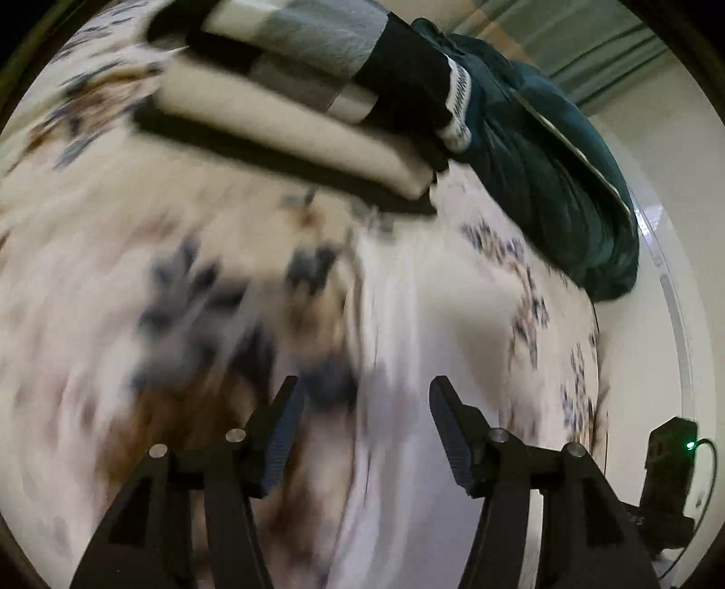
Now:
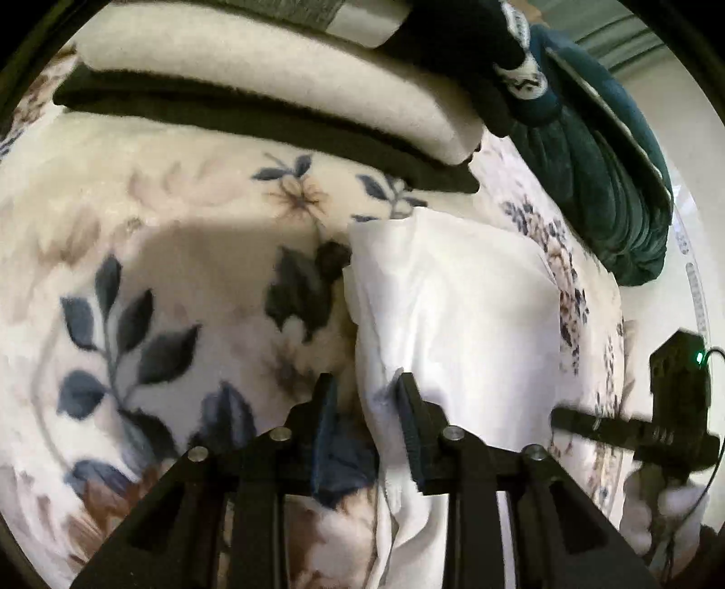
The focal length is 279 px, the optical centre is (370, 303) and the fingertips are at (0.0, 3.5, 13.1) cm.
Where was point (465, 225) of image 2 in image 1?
[424, 246]
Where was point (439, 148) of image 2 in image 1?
[400, 187]
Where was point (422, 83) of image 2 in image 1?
[386, 142]
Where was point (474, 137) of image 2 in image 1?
[425, 178]
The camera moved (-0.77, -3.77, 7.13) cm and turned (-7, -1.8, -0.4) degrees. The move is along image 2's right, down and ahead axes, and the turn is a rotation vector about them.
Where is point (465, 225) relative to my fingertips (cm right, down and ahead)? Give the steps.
Match in image 1: (424, 246)
Lens distortion: too large to triangulate
Depth by eye: about 17.0 cm
Right of the camera: about 6.2 cm
Down from the camera: about -5.1 cm
Offset = (right, down, depth) - fingertips = (6.2, -5.1, 17.0) - (0.0, 3.5, 13.1) = (6.2, -8.6, 3.9) cm
Between the fingers? no
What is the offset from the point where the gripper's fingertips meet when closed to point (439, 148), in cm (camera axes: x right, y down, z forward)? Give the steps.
Match in image 1: (400, 187)
Lens distortion: too large to triangulate
Depth by eye: about 15.4 cm
Right of the camera: about 4.4 cm
Down from the camera: about -9.9 cm
Offset = (right, down, depth) - fingertips = (4.4, -9.9, 15.4) - (0.0, 3.5, 13.1) = (4.4, -13.4, 2.3) cm
Between the fingers? no
